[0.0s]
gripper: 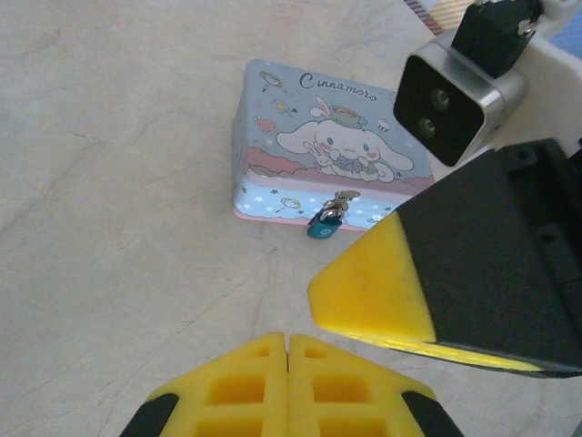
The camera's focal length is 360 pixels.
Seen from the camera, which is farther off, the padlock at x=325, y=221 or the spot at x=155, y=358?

The more distant is the padlock at x=325, y=221.

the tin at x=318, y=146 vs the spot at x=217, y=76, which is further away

The spot at x=217, y=76, I'd say.

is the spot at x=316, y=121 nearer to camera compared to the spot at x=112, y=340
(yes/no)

no

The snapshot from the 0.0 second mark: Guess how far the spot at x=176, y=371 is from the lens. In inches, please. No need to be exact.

Somewhere near 10 inches.

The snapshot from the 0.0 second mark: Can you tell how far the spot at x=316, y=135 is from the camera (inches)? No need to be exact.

That's 12 inches.

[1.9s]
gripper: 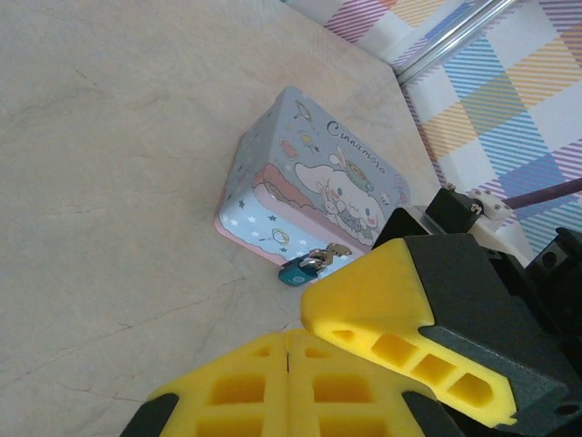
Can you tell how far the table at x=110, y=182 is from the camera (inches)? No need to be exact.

The depth is 10 inches.

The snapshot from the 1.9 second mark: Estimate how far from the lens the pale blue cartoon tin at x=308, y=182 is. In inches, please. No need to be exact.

I'd estimate 11 inches.

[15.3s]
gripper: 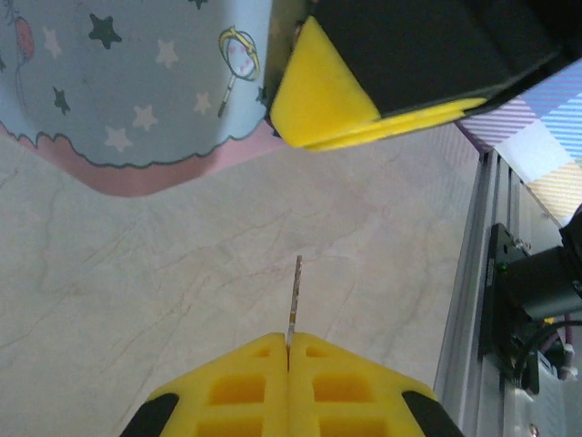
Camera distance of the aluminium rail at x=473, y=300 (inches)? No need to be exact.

Somewhere near 13 inches.

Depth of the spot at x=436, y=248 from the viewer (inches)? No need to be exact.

Approximately 14 inches.

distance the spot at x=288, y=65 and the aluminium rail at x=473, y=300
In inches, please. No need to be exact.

Somewhere around 12 inches.

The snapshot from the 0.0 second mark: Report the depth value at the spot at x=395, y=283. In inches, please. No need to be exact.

The camera is 4 inches from the spot at x=395, y=283.

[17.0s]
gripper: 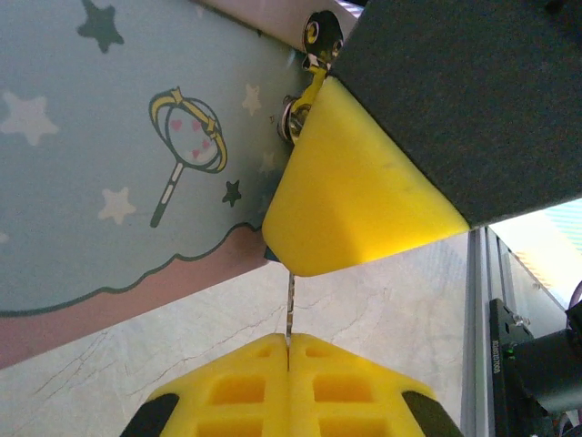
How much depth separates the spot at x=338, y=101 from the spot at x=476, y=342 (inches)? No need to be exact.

Estimated 11 inches.

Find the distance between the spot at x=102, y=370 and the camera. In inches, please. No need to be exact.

Approximately 6 inches.

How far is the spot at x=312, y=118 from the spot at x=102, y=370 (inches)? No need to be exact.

approx 5 inches

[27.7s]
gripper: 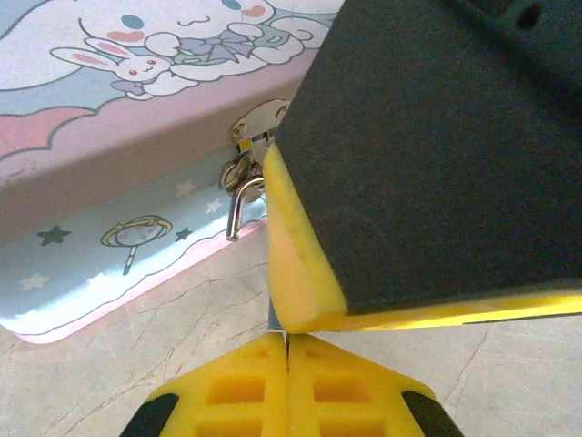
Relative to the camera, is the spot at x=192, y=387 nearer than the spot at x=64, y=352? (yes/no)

yes

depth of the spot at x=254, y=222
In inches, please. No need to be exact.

The camera is 6 inches from the spot at x=254, y=222.

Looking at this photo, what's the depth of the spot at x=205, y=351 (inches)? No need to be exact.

Looks like 5 inches.

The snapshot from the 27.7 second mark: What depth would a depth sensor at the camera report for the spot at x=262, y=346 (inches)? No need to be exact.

The depth is 3 inches.

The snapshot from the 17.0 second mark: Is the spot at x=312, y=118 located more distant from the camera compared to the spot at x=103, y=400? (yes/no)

no

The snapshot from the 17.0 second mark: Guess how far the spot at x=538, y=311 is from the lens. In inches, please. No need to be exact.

Its depth is about 20 inches.

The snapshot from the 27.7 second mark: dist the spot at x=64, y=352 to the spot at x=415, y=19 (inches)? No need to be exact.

About 5 inches.

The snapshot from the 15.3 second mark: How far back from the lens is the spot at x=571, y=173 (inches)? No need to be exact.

The camera is 23 inches from the spot at x=571, y=173.

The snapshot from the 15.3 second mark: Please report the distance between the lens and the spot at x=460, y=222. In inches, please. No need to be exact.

Its depth is about 16 inches.

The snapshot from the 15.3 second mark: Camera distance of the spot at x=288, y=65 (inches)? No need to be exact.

Somewhere near 4 inches.

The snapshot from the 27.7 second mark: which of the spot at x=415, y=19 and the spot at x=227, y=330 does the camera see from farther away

That's the spot at x=227, y=330.

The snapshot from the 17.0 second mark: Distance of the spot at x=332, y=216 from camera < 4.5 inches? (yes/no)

yes

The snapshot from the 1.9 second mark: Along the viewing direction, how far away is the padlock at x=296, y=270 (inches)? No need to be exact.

The padlock at x=296, y=270 sits about 12 inches away.

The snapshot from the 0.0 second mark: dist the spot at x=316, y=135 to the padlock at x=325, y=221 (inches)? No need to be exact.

Approximately 3 inches.

